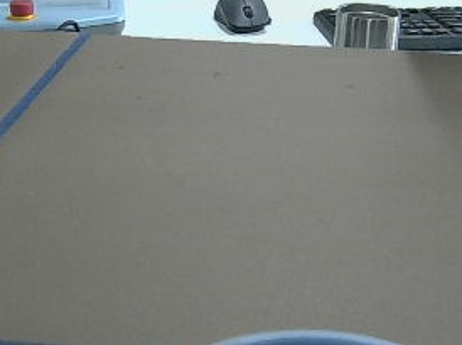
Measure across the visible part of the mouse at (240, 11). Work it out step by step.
Physical span ≈ 7.3 cm
Opposite edges: (214, 11), (267, 11)
Span in the image = 267 - 214 = 53 px
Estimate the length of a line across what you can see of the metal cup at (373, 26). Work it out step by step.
Physical span ≈ 5.6 cm
Opposite edges: (334, 26), (398, 26)
Span in the image = 398 - 334 = 64 px
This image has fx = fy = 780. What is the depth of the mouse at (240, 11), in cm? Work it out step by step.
Depth = focal length × physical span / span in the image = 780 × 7.3 / 53 = 107.4 cm
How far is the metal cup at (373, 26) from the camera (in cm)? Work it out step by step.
Depth = focal length × physical span / span in the image = 780 × 5.6 / 64 = 68.2 cm
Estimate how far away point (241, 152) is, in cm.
47.5
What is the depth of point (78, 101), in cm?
54.0
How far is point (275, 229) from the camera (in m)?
0.395
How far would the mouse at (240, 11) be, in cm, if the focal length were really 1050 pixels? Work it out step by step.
Depth = focal length × physical span / span in the image = 1050 × 7.3 / 53 = 144.6 cm
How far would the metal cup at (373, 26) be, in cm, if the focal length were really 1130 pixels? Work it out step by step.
Depth = focal length × physical span / span in the image = 1130 × 5.6 / 64 = 98.9 cm
